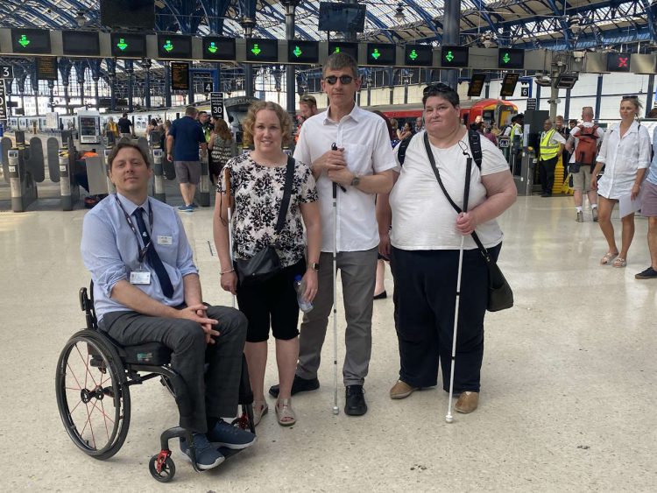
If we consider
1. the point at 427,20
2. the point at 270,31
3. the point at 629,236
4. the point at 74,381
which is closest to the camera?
the point at 74,381

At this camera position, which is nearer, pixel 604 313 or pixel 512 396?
pixel 512 396

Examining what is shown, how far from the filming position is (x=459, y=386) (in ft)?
11.1

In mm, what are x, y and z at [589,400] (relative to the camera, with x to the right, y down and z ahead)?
(1446, 856, 3455)

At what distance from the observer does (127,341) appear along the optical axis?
2.64 metres

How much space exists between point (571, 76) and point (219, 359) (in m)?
18.2

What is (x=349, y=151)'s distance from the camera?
3.08m

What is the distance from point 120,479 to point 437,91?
2318 millimetres

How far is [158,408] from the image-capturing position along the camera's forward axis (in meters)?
3.36

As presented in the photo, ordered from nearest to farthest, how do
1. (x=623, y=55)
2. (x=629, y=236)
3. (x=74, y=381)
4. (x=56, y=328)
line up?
(x=74, y=381)
(x=56, y=328)
(x=629, y=236)
(x=623, y=55)

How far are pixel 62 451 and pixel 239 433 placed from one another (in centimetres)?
86

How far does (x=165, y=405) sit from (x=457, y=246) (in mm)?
1793

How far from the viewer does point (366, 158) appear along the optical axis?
10.2ft

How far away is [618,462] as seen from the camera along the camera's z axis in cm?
280

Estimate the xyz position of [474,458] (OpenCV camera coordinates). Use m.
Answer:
(0.67, 0.97, 2.84)

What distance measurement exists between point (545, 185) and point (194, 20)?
94.1 ft

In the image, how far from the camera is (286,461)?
2822 millimetres

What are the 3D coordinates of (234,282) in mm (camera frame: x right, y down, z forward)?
(-447, 170, 2953)

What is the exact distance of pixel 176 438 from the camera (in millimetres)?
3068

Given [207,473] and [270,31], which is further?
[270,31]

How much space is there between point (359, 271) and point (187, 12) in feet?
119

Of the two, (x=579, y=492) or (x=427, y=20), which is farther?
(x=427, y=20)

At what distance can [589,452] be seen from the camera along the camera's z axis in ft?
9.48
